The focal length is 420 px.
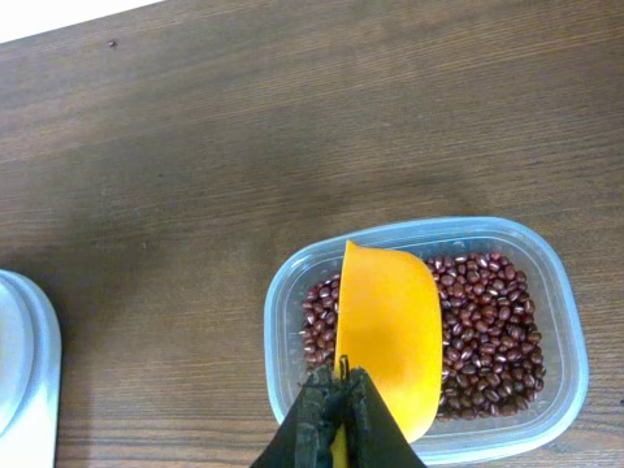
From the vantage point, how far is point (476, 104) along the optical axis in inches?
12.40

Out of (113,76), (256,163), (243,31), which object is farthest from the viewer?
(113,76)

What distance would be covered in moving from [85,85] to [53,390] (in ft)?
0.934

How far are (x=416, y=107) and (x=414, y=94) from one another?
12mm

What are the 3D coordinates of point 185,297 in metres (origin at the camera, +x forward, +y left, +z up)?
(0.339, 0.098, -0.049)

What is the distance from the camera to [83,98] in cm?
42.7

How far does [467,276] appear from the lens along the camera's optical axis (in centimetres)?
24.2

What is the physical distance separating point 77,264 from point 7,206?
0.107 m

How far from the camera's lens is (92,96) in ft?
1.393

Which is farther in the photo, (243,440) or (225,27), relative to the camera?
(225,27)

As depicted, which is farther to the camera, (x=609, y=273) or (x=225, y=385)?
(x=225, y=385)

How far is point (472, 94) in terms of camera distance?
31.8 centimetres

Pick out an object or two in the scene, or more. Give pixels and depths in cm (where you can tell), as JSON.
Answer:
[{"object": "clear tub", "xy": [549, 393]}, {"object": "yellow scoop", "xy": [388, 330], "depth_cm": 11.4}, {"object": "beans", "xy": [492, 339], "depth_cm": 23.1}]

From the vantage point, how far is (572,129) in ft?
0.952

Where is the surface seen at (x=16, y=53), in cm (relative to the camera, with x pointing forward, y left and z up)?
(47.1, 31.3, 19.2)

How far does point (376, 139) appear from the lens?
0.330m

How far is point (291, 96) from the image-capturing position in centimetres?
36.2

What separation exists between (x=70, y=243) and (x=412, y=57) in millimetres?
333
